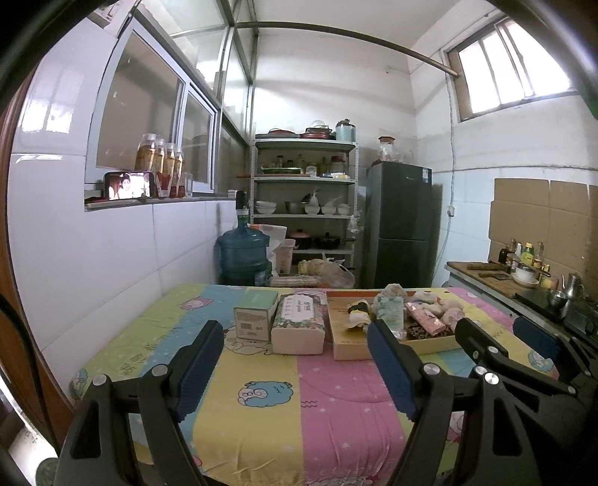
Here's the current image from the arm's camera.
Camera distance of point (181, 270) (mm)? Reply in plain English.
Somewhere near 732 mm.
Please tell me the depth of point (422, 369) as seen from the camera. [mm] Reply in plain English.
Close to 73 mm.
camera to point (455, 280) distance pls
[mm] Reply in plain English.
Looks like 1150 mm.
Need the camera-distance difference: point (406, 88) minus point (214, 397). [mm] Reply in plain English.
Close to 1809 mm.
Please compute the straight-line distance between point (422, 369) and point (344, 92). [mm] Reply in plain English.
Straight line: 2899 mm.
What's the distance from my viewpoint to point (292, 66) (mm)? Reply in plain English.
Roughly 2006 mm.
